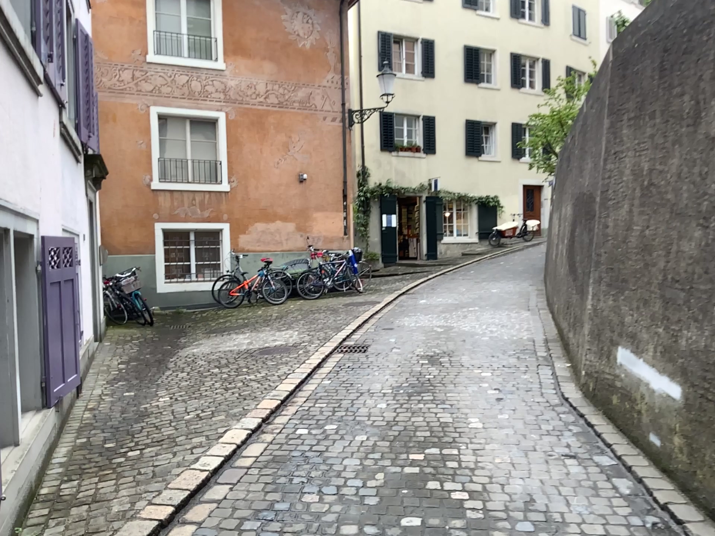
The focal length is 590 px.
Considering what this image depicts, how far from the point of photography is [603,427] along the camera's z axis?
4.01m

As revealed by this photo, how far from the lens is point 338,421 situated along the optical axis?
14.0 feet

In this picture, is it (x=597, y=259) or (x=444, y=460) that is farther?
(x=597, y=259)

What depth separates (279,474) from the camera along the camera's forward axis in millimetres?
3365

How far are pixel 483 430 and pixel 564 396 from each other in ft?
3.49

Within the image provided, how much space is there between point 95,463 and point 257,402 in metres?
1.41

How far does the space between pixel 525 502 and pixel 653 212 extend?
6.70 feet

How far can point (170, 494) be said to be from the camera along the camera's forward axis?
3094 mm

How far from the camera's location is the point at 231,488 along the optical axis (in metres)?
3.18

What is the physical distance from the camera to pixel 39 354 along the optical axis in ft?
12.1

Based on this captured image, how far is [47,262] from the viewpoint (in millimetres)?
3762

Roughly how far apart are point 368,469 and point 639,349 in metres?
1.93

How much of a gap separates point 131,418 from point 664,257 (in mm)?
3908

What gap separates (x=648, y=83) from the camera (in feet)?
13.4

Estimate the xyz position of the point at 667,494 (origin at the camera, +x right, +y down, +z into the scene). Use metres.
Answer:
(1.62, 1.16, 3.04)

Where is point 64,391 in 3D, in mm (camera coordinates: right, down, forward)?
(-1928, 823, 3979)

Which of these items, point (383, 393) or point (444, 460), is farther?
point (383, 393)

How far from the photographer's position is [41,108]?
3807 mm

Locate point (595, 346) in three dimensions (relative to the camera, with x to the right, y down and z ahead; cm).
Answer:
(194, 62, 472)

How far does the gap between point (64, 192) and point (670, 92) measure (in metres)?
4.26
